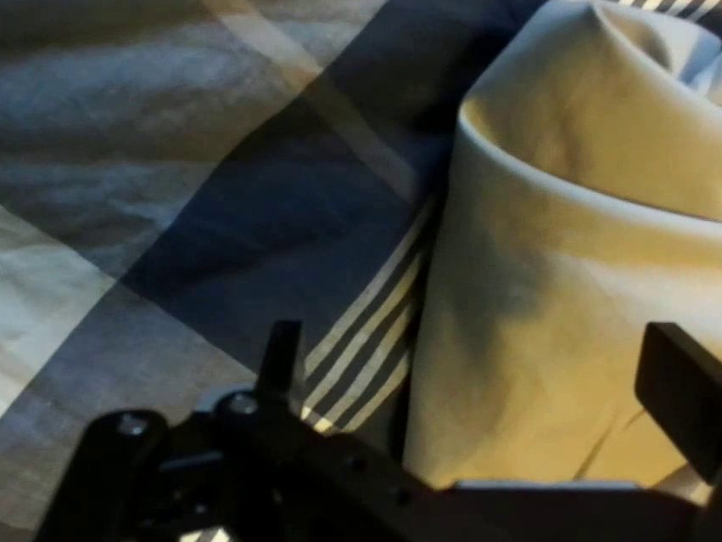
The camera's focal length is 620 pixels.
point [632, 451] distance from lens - 0.225 meters
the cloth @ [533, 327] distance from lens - 0.194 meters
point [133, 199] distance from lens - 0.167 meters
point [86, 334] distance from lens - 0.171 meters
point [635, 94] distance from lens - 0.172 meters
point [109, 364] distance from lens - 0.176 meters
